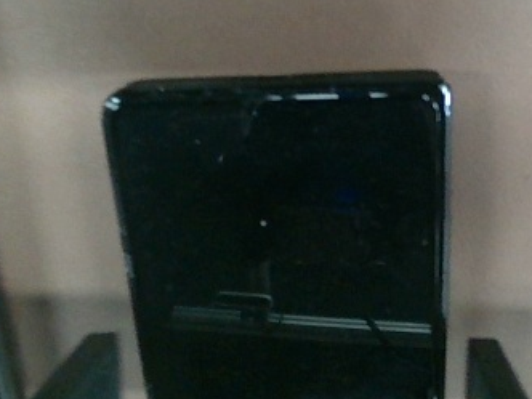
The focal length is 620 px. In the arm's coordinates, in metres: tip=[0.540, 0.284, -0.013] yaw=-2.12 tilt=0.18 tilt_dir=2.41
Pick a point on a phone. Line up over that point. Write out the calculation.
Phone: pixel (281, 202)
Where the gripper would land: (299, 354)
Error right in the image ≈ -0.001 m
Error up in the image ≈ 0.051 m
Image right, in the arm's axes = (cos(yaw), sin(yaw)) = (cos(-2.12), sin(-2.12)) = (-0.522, -0.853)
Image up, in the arm's axes = (-sin(yaw), cos(yaw)) = (0.853, -0.522)
Move = error right × image right + error up × image up = -0.001 × (-0.522, -0.853) + 0.051 × (0.853, -0.522) = (0.044, -0.026) m
Goal = tip + move = (0.540, 0.284) + (0.044, -0.026) = (0.584, 0.258) m
Length of the move = √(0.044² + (-0.026)²) = 0.051 m
Already lined up (within 0.02 m)? 0.051 ≥ 0.02, so no
